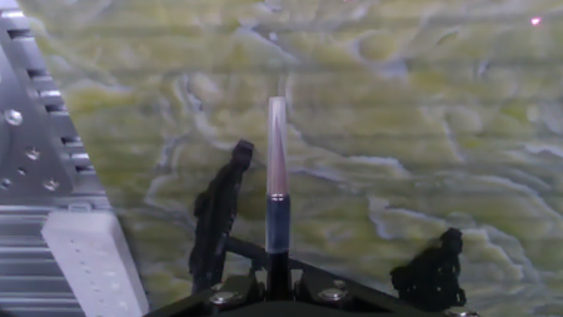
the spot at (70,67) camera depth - 459 millimeters
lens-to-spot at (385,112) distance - 476 millimeters
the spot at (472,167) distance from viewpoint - 520 millimeters
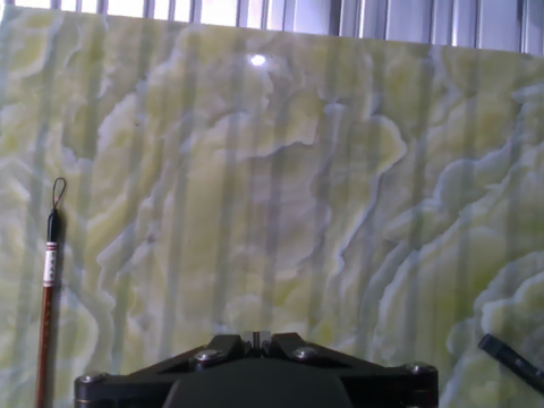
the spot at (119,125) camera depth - 432 millimeters
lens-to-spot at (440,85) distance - 440 millimeters
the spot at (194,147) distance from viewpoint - 433 millimeters
